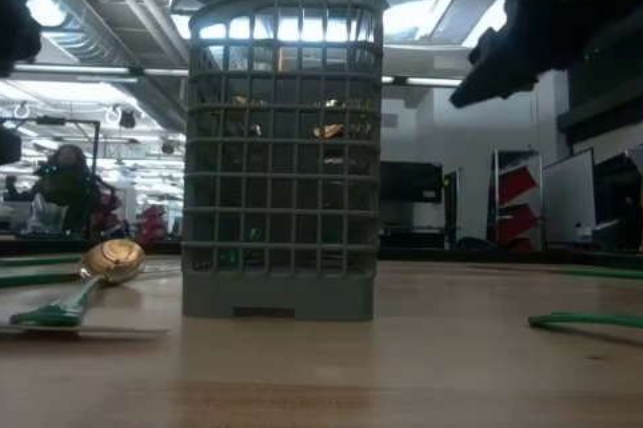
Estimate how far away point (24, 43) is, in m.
0.193
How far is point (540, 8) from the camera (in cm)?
29.1
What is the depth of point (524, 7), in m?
0.299
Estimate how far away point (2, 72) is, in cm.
18.4
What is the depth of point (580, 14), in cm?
28.7
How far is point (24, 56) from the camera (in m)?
0.199
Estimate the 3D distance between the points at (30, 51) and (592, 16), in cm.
32.9
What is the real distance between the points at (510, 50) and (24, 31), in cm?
29.0
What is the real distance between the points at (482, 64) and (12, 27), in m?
0.276
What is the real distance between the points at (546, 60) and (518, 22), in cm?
3.3
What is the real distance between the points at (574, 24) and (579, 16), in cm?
0.7
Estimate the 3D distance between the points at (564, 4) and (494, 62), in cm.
5.4
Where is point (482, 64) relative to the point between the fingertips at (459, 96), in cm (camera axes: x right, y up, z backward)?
1.1, 1.9, 1.7
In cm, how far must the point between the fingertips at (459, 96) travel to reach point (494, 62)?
3.3
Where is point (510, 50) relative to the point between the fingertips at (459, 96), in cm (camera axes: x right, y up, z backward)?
2.9, 2.9, 1.9
